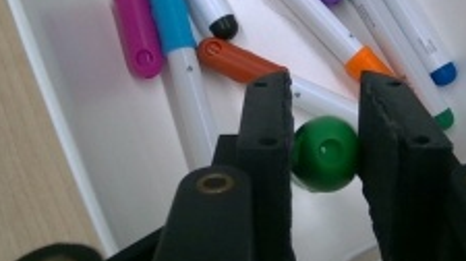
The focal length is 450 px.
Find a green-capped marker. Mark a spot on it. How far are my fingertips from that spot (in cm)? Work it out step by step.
Where the fingertips would meet: at (320, 103), depth ≈ 11.2 cm
Green-capped marker: at (324, 152), depth ≈ 9.5 cm
Forward = object depth - fingertip depth = 9.5 - 11.2 = -1.7 cm
Right of the fingertips ≈ -0.1 cm
Down from the fingertips ≈ 0.9 cm
Total distance = √(forward² + right² + down²) = √((-1.7)² + (-0.1)² + 0.9²) = 1.9 cm
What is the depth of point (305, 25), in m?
0.258
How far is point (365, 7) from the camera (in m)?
0.253
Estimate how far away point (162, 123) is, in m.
0.231
